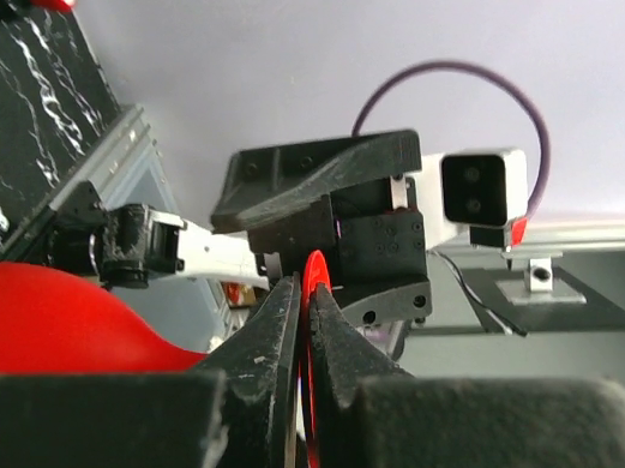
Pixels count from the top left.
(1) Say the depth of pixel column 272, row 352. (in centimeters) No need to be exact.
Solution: About 8 cm from the camera.
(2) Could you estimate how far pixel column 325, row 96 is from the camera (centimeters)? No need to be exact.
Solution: Roughly 68 cm.
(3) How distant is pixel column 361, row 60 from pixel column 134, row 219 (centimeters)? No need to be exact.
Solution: I get 37 cm.
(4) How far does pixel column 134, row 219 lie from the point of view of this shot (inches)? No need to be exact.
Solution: 19 in.
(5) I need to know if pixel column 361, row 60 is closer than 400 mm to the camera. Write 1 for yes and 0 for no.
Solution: 0
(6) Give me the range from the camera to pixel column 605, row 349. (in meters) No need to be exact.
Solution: Pixel column 605, row 349 sits about 2.52 m away.
